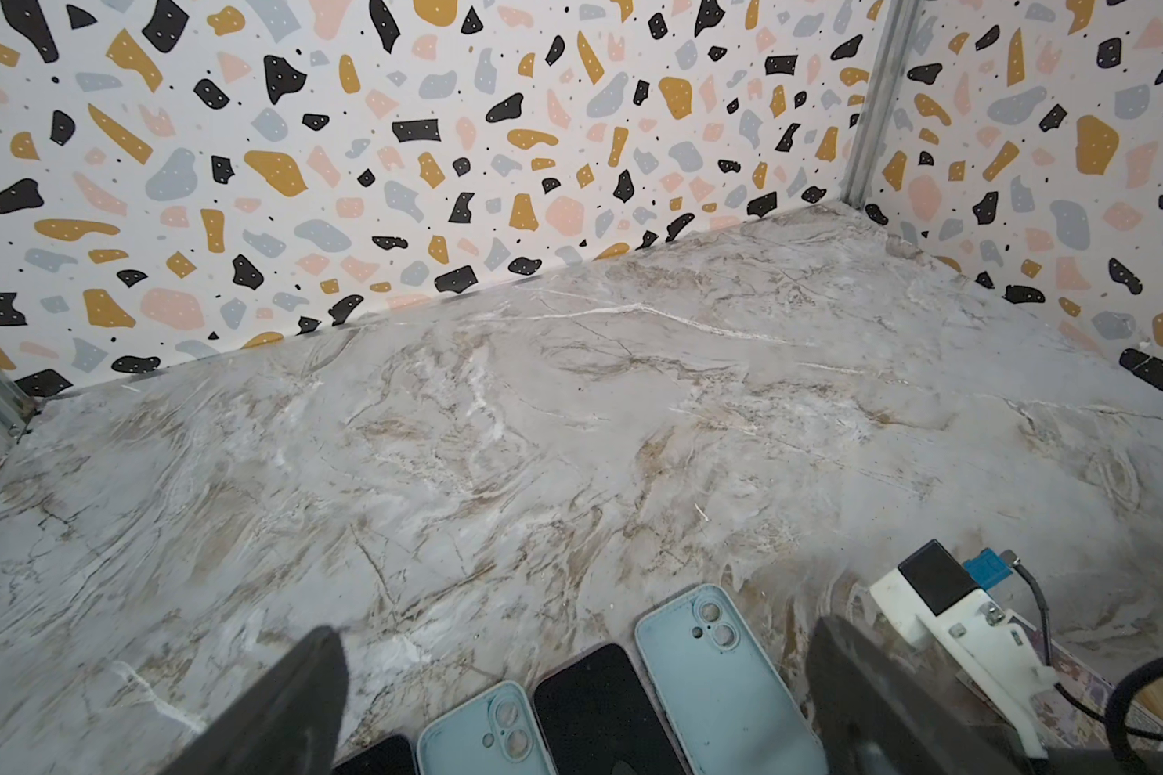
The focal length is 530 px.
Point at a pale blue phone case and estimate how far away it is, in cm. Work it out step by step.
Location: (754, 753)
Edge pixels: (675, 732), (775, 671)
Apparent span = √((775 − 675)² + (732 − 671)²) = 117 px
True span ≈ 8.0 cm
Distance from the camera = focal length × true span / apparent span = 530 × 8.0 / 117 = 36.2 cm
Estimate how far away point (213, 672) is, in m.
0.383
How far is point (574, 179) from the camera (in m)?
0.723
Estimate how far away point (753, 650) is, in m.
0.373
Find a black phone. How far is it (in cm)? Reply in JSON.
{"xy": [608, 740], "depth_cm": 33.3}
